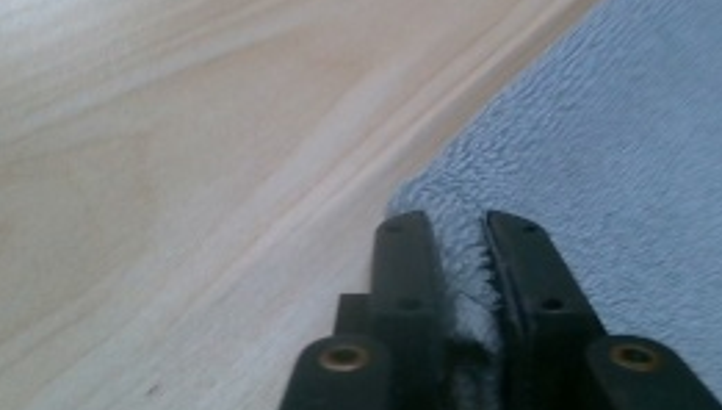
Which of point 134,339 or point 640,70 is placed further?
point 640,70

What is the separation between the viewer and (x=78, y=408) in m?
0.104

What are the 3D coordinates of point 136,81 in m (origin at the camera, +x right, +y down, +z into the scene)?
(-0.051, -0.028, 0.140)

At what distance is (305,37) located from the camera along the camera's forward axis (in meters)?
0.158

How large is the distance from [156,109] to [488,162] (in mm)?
75

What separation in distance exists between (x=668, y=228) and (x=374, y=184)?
0.068m

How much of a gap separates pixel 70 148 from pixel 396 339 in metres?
0.088

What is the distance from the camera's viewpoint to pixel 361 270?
12.6 cm

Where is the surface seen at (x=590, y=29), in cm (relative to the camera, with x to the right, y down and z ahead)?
(6.5, -5.0, 16.8)

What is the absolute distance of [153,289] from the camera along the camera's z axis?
0.117m

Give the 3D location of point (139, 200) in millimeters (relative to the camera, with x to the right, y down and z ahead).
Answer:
(-45, -1, 125)

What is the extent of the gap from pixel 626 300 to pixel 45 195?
0.117 metres

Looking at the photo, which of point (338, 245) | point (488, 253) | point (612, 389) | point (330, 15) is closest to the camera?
point (612, 389)

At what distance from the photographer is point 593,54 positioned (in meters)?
0.164

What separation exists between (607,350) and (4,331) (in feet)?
0.327

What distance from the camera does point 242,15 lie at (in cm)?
15.7

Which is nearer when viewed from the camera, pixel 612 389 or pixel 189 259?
pixel 612 389

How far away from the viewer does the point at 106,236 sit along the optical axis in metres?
0.120

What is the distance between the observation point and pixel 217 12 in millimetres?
156

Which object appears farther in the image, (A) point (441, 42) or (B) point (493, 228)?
(A) point (441, 42)

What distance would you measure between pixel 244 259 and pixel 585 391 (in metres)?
0.075

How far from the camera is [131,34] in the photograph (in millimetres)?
147

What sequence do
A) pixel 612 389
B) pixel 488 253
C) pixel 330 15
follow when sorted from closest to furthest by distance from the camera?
1. pixel 612 389
2. pixel 488 253
3. pixel 330 15
